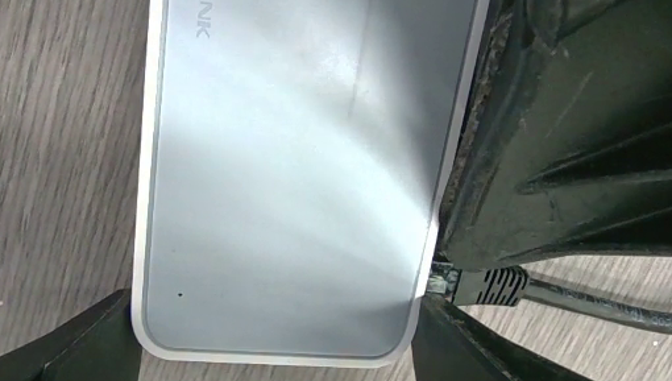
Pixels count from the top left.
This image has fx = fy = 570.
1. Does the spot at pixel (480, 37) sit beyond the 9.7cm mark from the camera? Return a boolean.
True
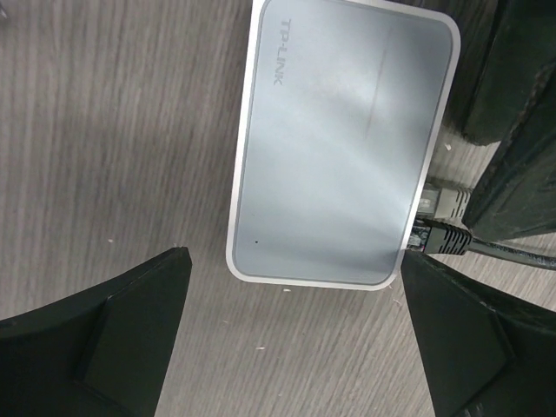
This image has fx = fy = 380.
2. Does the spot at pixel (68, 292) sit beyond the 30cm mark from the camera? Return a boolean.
False
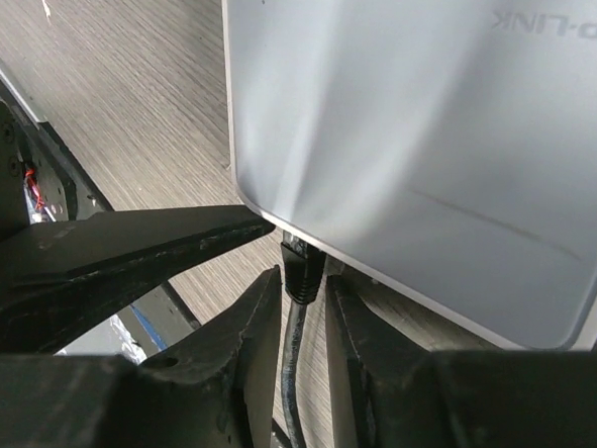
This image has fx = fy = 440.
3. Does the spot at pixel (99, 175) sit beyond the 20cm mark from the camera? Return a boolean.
True
